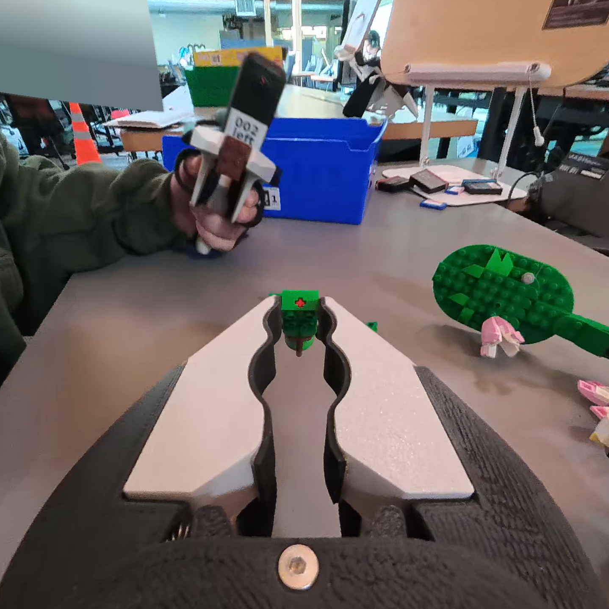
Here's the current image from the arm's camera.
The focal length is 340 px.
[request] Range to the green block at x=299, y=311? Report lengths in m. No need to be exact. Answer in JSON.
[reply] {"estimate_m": 0.15}
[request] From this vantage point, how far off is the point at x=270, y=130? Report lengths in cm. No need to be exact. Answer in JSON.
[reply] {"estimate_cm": 63}
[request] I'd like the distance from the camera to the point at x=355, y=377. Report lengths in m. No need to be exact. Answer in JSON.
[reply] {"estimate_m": 0.09}
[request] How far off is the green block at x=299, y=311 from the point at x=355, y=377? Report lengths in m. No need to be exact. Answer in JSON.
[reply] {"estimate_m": 0.06}
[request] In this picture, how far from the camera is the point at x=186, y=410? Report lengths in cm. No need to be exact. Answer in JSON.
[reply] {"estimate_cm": 8}
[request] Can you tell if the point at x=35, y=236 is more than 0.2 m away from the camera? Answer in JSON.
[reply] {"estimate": true}
